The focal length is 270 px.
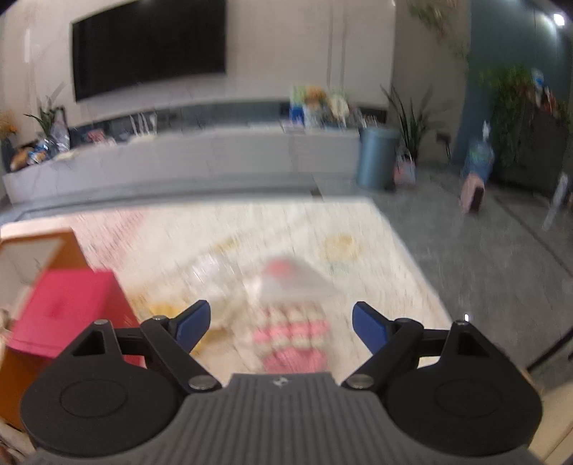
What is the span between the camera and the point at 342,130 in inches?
67.25

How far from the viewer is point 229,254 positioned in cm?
45.9

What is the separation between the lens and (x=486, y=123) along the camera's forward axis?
5.644 feet

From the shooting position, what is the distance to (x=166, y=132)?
1.64 meters

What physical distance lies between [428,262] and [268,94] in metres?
1.47

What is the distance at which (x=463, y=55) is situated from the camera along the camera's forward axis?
4.808 ft

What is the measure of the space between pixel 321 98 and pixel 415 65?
85.6 centimetres

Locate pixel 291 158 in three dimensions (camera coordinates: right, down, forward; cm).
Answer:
(5.4, -54.0, 171.8)

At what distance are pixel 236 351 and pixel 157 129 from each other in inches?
73.05

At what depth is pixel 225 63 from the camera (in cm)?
142.5

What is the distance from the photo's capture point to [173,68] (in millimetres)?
1392

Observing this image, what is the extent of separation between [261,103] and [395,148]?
966 millimetres

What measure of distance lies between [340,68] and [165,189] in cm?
146.4

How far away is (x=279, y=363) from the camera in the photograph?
0.841 feet

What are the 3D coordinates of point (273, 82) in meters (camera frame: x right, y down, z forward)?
(-0.064, -1.085, 1.629)

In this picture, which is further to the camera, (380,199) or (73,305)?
(380,199)

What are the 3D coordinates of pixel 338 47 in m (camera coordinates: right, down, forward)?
(0.384, -1.345, 1.489)

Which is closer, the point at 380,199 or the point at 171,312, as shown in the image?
the point at 171,312

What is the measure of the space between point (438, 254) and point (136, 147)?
1.90m

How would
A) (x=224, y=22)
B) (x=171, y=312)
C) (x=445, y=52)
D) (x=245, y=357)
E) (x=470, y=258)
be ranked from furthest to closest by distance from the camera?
(x=445, y=52)
(x=224, y=22)
(x=470, y=258)
(x=171, y=312)
(x=245, y=357)

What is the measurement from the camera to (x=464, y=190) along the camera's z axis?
1.53m

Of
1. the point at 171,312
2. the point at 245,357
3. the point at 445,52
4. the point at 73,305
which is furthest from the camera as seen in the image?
the point at 445,52
